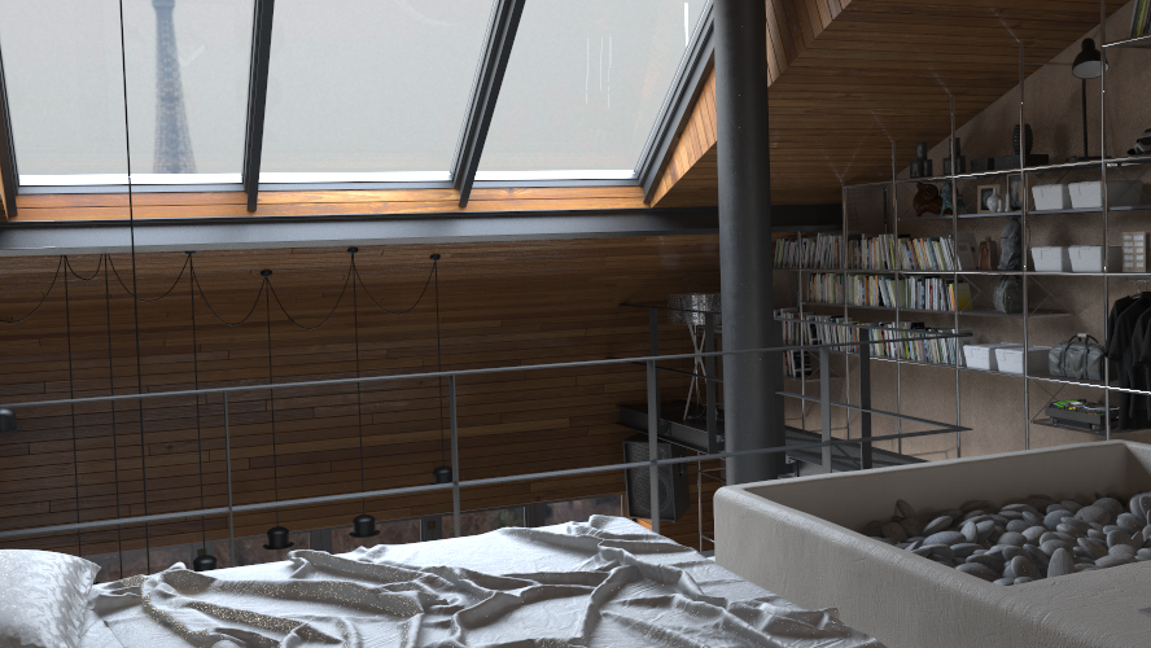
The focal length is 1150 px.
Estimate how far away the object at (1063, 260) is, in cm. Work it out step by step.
Opposite edges: (1033, 258), (1102, 258)
Actual size ≈ 38.1 cm
Size in pixels = 1102 - 1033 = 69 px
Depth = focal length · actual size / size in pixels = 1150 · 38.1 / 69 = 635.0 cm
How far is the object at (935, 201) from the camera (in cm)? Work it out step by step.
Opposite edges: (913, 201), (962, 198)
Actual size ≈ 31.5 cm
Size in pixels = √((962 - 913)² + (201 - 198)²) = 49 px
Depth = focal length · actual size / size in pixels = 1150 · 31.5 / 49 = 739.3 cm
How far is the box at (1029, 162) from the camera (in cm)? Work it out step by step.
Opposite edges: (994, 163), (1049, 158)
Actual size ≈ 31.3 cm
Size in pixels = √((1049 - 994)² + (163 - 158)²) = 55 px
Depth = focal length · actual size / size in pixels = 1150 · 31.3 / 55 = 654.5 cm
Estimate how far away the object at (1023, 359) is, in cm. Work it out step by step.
Opposite edges: (996, 358), (1049, 361)
Actual size ≈ 30.5 cm
Size in pixels = √((1049 - 996)² + (361 - 358)²) = 53 px
Depth = focal length · actual size / size in pixels = 1150 · 30.5 / 53 = 661.8 cm
